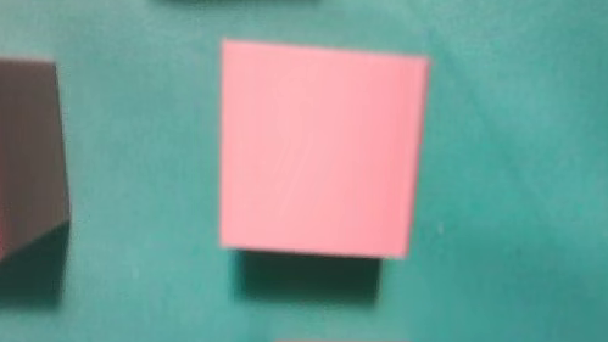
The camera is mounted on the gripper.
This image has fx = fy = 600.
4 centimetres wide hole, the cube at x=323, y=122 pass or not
yes

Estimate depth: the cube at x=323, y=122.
approximately 0.087 metres

